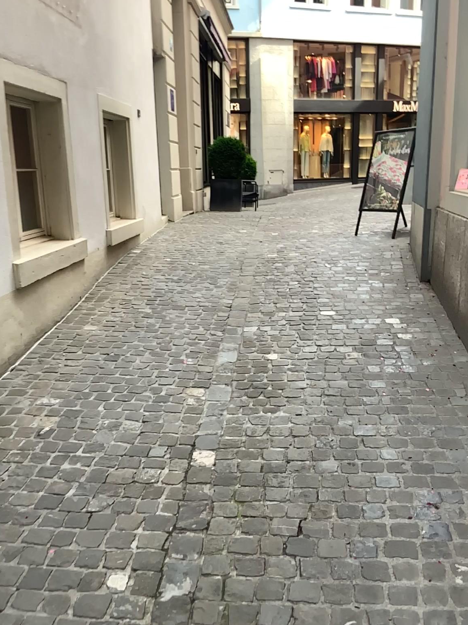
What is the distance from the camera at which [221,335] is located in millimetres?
4304

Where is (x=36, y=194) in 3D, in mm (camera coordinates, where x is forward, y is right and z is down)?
(4762, -1440, -856)

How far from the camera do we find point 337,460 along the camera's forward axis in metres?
2.75

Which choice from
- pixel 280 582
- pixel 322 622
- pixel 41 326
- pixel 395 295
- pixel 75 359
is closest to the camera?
pixel 322 622

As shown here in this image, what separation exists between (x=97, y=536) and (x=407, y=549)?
110cm

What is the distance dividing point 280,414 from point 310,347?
91 cm

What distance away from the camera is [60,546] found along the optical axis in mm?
2298

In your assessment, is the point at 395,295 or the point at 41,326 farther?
the point at 395,295

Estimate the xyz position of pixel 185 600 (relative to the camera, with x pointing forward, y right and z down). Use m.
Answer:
(2.03, -0.15, 0.90)

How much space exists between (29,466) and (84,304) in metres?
2.29

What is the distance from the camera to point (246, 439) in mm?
2980

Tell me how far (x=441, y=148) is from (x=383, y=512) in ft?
10.6

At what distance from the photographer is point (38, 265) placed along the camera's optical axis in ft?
14.0

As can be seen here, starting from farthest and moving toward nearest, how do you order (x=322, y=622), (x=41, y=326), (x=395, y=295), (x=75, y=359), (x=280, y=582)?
(x=395, y=295)
(x=41, y=326)
(x=75, y=359)
(x=280, y=582)
(x=322, y=622)

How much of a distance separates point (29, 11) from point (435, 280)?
135 inches

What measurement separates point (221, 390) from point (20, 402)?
1045 mm

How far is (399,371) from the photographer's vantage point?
357 centimetres

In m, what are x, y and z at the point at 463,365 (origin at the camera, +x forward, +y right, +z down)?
(3.58, 1.28, 0.30)

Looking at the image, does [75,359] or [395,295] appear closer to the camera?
[75,359]

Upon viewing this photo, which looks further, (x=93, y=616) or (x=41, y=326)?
(x=41, y=326)

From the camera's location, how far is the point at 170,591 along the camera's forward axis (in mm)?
2074

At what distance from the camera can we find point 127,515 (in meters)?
2.47

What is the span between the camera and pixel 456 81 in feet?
14.7
